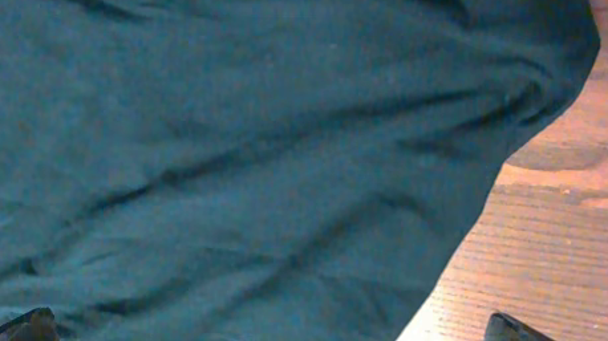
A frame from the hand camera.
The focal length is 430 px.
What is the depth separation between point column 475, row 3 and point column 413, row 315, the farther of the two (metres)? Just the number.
0.037
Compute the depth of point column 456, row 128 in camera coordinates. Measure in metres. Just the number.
0.196
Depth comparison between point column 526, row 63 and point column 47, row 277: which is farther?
point column 47, row 277
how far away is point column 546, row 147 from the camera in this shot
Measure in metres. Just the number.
0.192
